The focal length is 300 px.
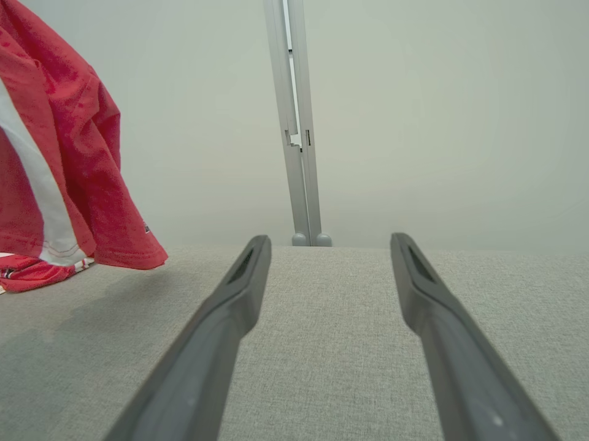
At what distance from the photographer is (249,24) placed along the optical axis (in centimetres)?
63.3

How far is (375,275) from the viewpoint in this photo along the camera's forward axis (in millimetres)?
368

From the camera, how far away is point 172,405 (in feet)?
0.186

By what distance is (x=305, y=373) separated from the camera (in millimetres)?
248

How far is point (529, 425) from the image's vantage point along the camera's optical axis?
0.047 m

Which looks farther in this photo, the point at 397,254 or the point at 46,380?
the point at 46,380

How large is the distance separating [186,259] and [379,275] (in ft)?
0.927

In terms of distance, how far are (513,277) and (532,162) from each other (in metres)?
0.380

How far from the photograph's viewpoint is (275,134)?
0.712 m

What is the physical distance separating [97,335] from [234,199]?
52.4 centimetres

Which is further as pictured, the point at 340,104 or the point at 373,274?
the point at 340,104

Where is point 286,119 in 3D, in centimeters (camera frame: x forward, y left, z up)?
(69.2, 1.8, 23.0)

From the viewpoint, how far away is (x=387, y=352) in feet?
0.839

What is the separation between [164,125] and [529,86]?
0.814 meters

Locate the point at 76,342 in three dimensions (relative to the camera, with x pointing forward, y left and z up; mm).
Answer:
(321, 222, -125)

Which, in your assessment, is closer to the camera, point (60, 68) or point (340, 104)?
point (60, 68)

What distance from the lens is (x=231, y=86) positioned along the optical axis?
27.47 inches
